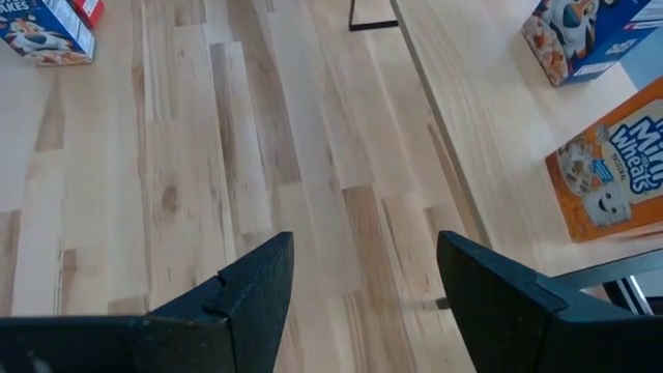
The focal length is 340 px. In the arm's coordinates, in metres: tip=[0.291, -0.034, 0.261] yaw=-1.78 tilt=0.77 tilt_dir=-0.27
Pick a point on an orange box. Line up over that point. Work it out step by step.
Orange box: pixel (606, 165)
Where the gripper would land: (331, 306)
Gap right in the image ≈ 0.169 m
Gap up in the image ≈ 0.074 m
Image right, in the arm's axes = (cos(yaw), sin(yaw)) = (cos(-1.78), sin(-1.78)) = (-0.208, -0.978)
Image up, in the arm's axes = (-sin(yaw), cos(yaw)) = (0.978, -0.208)
Move = gap right × image right + gap up × image up = 0.169 × (-0.208, -0.978) + 0.074 × (0.978, -0.208) = (0.037, -0.181) m
Goal = tip + move = (0.291, -0.034) + (0.037, -0.181) = (0.328, -0.215) m
Distance to move = √(0.037² + (-0.181)²) = 0.185 m
Already lined up (within 0.02 m)? 0.185 ≥ 0.02, so no
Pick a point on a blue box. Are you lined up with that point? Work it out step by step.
Blue box: pixel (581, 32)
Where the gripper would land: (331, 306)
Gap right in the image ≈ 0.189 m
Gap up in the image ≈ 0.194 m
Image right, in the arm's axes = (cos(yaw), sin(yaw)) = (cos(-1.78), sin(-1.78)) = (-0.208, -0.978)
Image up, in the arm's axes = (-sin(yaw), cos(yaw)) = (0.978, -0.208)
Move = gap right × image right + gap up × image up = 0.189 × (-0.208, -0.978) + 0.194 × (0.978, -0.208) = (0.150, -0.225) m
Goal = tip + move = (0.291, -0.034) + (0.150, -0.225) = (0.441, -0.259) m
Distance to move = √(0.150² + (-0.225)²) = 0.270 m
Lined up (within 0.02 m)? 0.270 ≥ 0.02, so no
